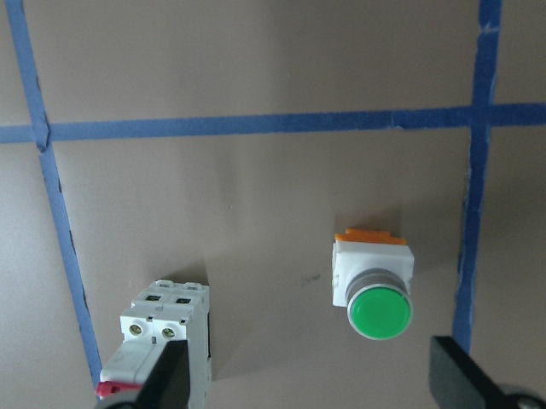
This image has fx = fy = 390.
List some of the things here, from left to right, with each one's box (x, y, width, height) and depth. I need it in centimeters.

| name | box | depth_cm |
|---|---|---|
| white circuit breaker | [97, 280, 115, 129] | 21.2 |
| green push button | [349, 287, 63, 53] | 16.5 |

